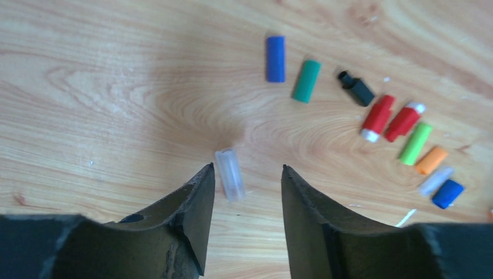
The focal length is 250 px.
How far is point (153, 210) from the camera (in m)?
0.083
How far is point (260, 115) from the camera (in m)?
0.186
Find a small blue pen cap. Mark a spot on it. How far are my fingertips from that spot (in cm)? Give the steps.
Where the fingertips would meet: at (248, 171), depth ≈ 14.9 cm
Small blue pen cap: at (450, 190), depth ≈ 27.0 cm
Forward = object depth - fingertip depth = 27.0 - 14.9 = 12.1 cm
Right of the fingertips ≈ 21.8 cm
Down from the fingertips ≈ 3.5 cm
Straight-line distance = √(forward² + right² + down²) = √(12.1² + 21.8² + 3.5²) = 25.2 cm
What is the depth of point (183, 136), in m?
0.173
